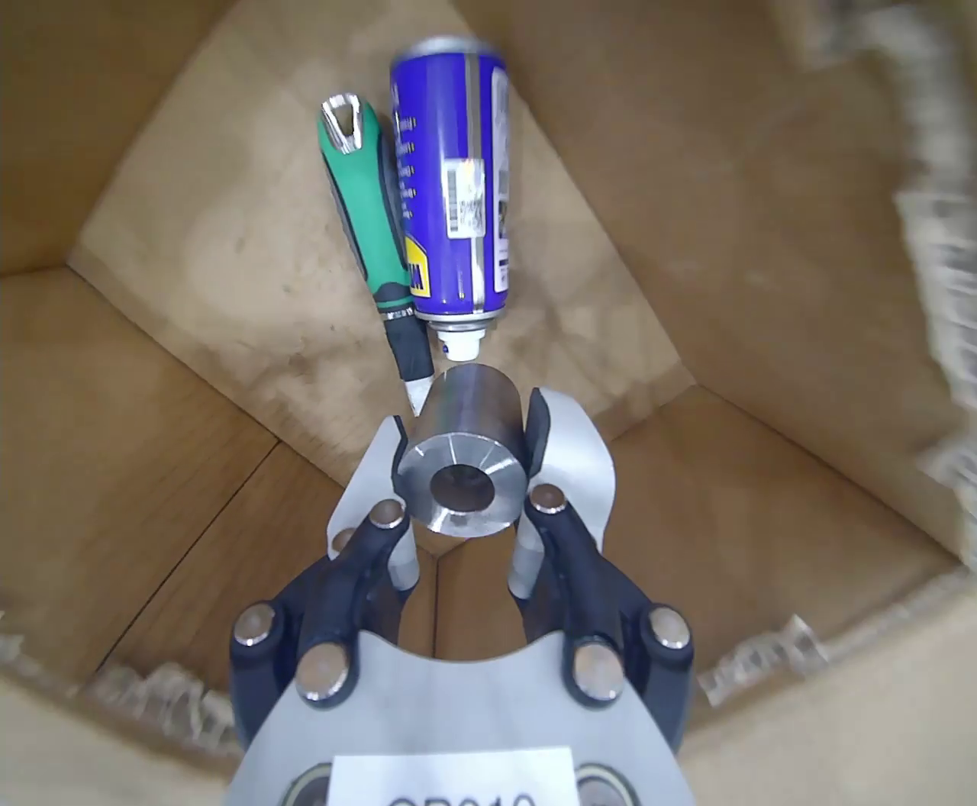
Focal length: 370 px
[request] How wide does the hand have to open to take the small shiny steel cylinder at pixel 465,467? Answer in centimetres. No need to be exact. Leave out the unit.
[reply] 3
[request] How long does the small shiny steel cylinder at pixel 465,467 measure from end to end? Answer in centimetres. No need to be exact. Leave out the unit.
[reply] 6
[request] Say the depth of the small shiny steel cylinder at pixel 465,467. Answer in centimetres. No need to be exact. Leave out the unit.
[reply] 10
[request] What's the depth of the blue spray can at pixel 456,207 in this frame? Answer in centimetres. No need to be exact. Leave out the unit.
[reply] 14
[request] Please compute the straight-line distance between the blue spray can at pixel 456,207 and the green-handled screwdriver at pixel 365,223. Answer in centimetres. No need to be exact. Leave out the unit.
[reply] 4
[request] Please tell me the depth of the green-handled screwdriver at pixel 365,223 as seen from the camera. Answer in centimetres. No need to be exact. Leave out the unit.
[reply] 16
